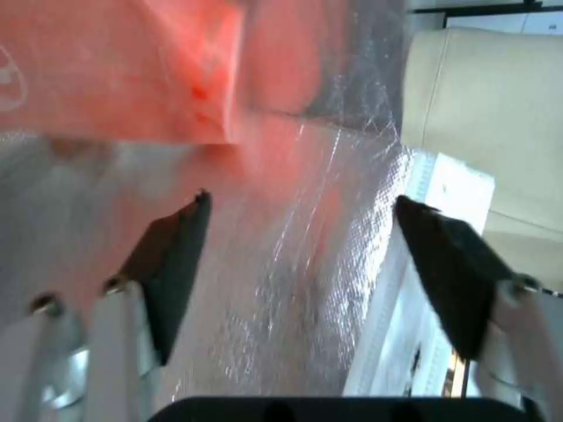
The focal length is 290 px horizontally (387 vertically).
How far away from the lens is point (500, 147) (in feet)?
1.634

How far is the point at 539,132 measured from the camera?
1.544 ft

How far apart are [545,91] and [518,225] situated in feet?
0.572

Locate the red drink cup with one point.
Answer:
[117, 70]

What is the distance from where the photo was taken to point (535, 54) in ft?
1.630

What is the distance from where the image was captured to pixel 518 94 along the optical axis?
19.14 inches

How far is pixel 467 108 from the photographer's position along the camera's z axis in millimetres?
521

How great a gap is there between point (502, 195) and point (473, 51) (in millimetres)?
218

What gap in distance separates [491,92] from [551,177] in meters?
0.144

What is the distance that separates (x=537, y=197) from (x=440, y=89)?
0.717 ft

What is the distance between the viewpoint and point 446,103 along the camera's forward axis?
1.775 feet

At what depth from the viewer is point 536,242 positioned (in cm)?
51.1

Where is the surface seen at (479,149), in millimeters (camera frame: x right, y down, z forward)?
(358, -90, 513)

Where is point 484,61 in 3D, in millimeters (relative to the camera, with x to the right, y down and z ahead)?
(382, -219, 532)

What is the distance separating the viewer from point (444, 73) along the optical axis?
0.559 m
